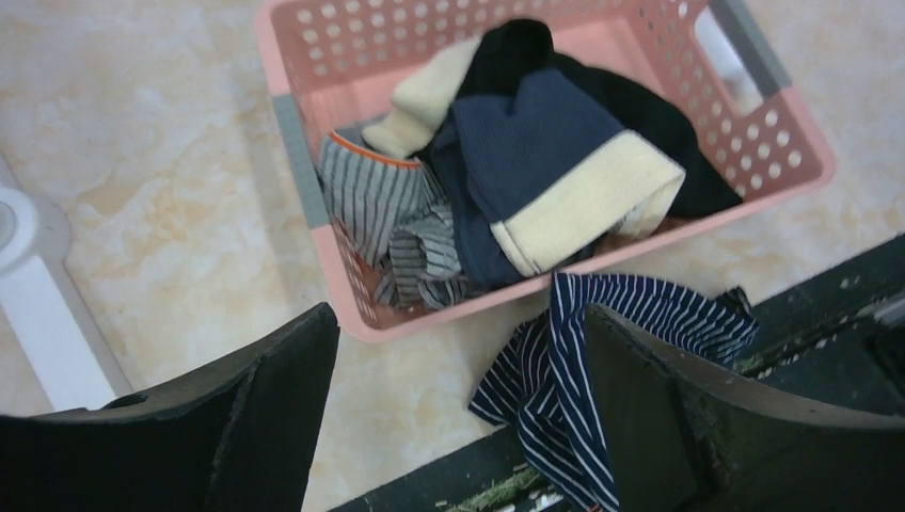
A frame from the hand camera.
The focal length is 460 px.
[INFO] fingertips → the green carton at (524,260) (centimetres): green carton not found
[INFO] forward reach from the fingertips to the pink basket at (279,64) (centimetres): 16
